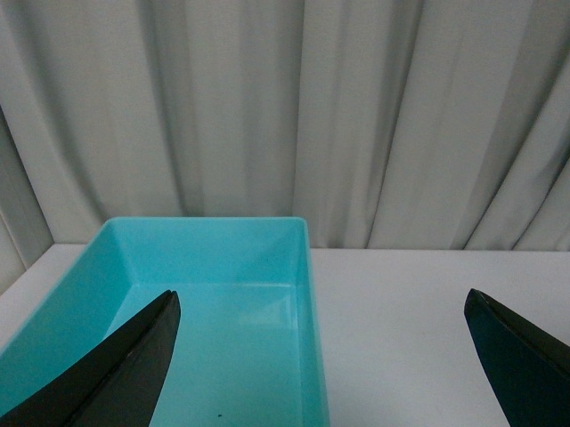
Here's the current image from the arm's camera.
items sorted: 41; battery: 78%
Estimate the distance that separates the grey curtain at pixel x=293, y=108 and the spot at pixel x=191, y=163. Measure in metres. Roughly 0.156 m.
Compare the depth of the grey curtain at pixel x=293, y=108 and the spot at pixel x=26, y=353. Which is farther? My answer is the grey curtain at pixel x=293, y=108.
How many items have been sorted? 41 items have been sorted.
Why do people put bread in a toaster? They do it to make the bread warm, brown and crisp.
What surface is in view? It's a plain, pale, flat surface.
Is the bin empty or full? The bin looks empty in the part that's in view.
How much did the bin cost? Can't tell from the photo.
